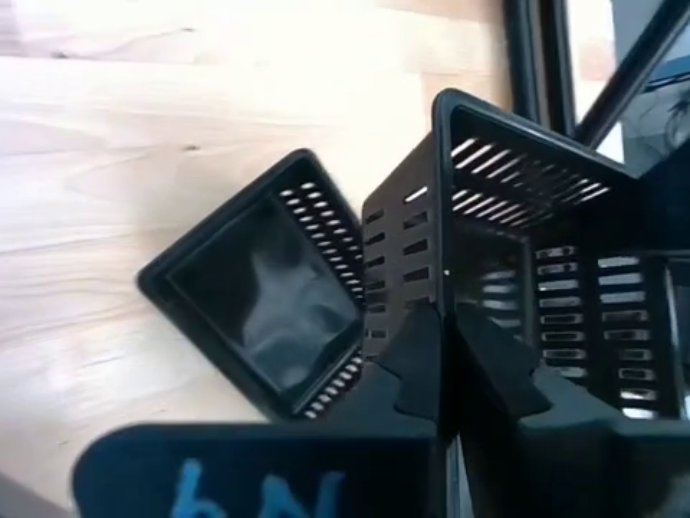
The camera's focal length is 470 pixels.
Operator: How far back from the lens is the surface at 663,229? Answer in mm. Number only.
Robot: 161
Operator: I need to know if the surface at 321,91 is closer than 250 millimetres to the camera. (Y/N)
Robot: N
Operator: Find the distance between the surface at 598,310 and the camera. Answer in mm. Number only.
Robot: 189
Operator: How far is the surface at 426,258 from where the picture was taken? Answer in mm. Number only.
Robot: 120
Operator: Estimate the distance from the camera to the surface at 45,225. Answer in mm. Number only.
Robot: 253
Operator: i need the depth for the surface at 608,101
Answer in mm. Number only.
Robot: 359
